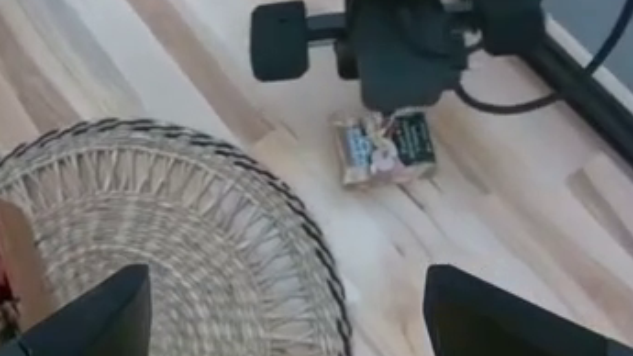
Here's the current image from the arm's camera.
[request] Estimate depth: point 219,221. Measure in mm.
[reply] 472 mm
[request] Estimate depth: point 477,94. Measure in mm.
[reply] 513 mm
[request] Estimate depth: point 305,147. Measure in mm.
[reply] 495 mm
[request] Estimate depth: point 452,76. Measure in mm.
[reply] 355 mm
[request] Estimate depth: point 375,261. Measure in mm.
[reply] 472 mm
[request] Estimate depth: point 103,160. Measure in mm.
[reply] 484 mm
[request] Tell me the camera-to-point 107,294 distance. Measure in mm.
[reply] 87 mm
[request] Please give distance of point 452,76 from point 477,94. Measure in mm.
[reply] 167 mm
